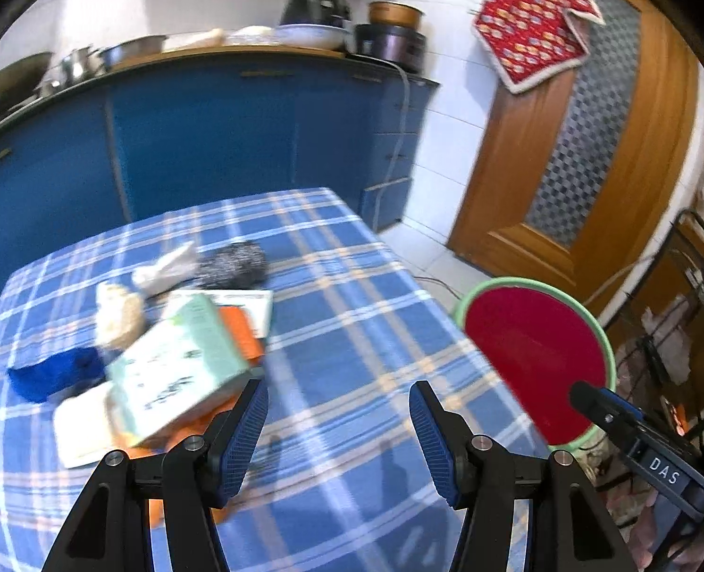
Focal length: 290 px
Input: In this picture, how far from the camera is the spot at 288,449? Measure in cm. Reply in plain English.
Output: The spot at 288,449 sits 15.8 centimeters from the camera.
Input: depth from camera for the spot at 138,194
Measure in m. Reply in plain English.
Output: Looking through the camera, the spot at 138,194 is about 0.459 meters away.
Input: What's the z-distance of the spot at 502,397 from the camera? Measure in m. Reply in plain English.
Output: The camera sees the spot at 502,397 at a depth of 0.203 meters.
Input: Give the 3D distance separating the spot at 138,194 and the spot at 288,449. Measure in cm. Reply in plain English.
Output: The spot at 138,194 and the spot at 288,449 are 57.7 centimeters apart.
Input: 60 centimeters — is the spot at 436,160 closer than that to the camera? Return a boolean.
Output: false
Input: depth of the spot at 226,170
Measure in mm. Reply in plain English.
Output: Measured from the camera, the spot at 226,170 is 612 millimeters away.
